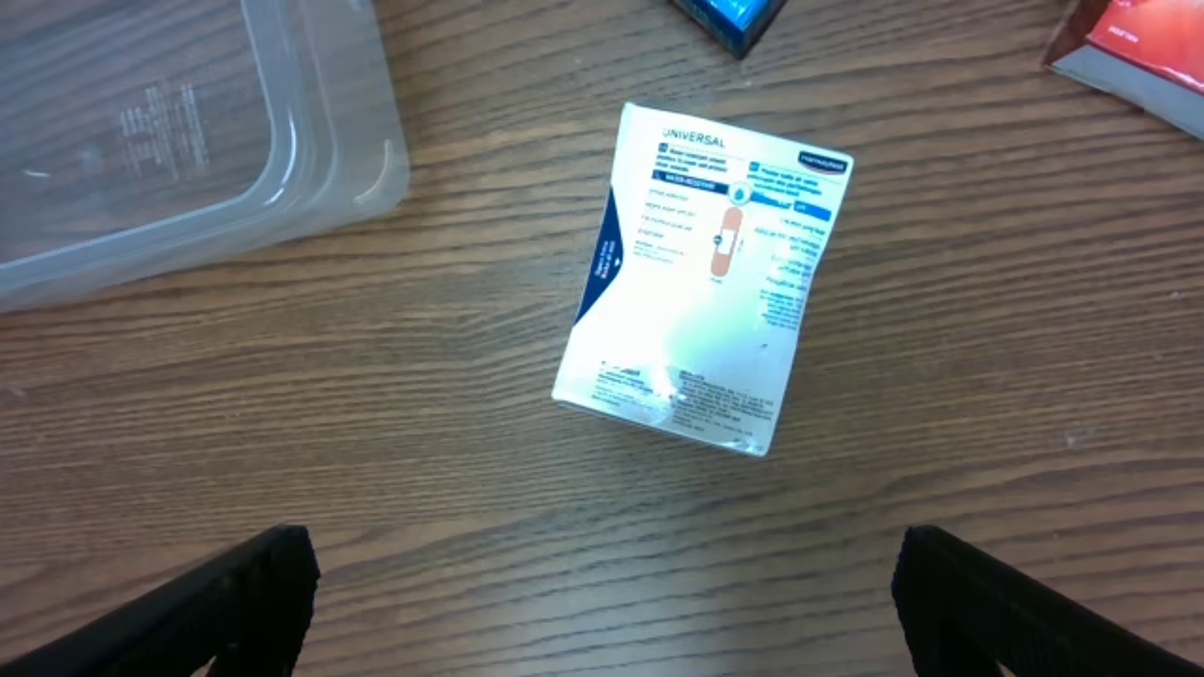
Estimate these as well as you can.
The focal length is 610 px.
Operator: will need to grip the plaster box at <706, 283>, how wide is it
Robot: roughly 7.3 centimetres
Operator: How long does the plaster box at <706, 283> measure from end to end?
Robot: roughly 10.6 centimetres
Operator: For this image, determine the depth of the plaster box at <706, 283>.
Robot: roughly 20.9 centimetres
